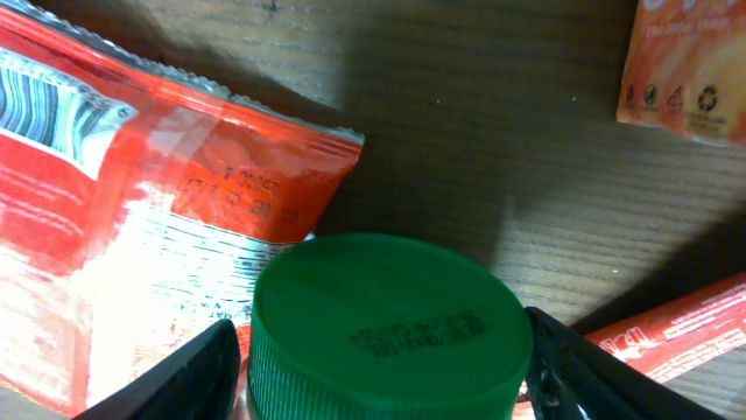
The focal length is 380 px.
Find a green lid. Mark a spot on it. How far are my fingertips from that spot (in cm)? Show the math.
Where the fingertips would meet: pixel (368, 347), depth ~ 9.5 cm
Green lid: pixel (391, 308), depth ~ 8.3 cm
Forward = object depth - fingertip depth = 8.3 - 9.5 = -1.2 cm
Right of the fingertips ~ 0.5 cm
Down from the fingertips ~ -1.3 cm
Distance = sqrt(forward**2 + right**2 + down**2) = sqrt((-1.2)**2 + 0.5**2 + (-1.3)**2) = 1.8 cm
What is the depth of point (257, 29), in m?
0.107
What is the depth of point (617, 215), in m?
0.114
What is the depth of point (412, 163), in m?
0.116
